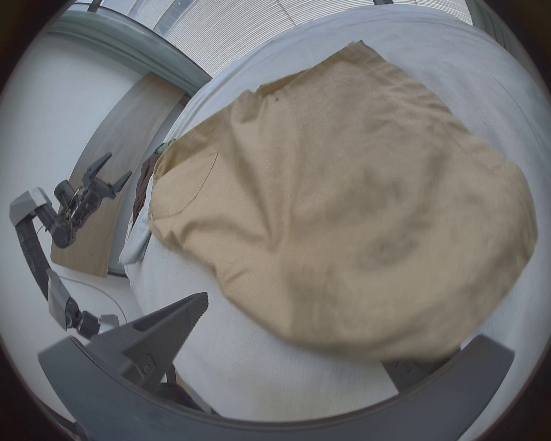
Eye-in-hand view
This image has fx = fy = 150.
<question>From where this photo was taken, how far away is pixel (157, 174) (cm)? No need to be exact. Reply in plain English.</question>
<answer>I'd say 27cm.</answer>
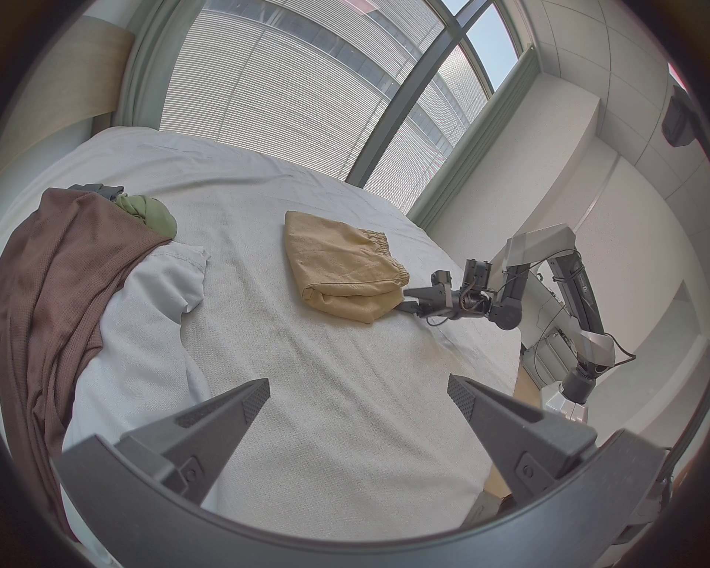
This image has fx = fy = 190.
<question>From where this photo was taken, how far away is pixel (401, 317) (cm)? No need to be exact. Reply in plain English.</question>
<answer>I'd say 39cm.</answer>
